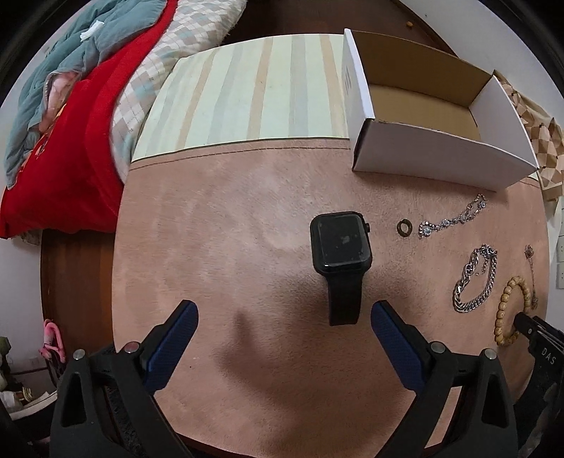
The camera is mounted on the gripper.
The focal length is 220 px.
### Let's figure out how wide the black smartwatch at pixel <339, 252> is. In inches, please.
1.2

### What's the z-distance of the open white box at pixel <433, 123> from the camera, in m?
0.163

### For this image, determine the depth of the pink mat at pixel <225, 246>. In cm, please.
17.5

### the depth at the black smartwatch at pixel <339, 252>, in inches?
4.6

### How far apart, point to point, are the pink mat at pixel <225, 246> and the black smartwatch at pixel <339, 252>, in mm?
98

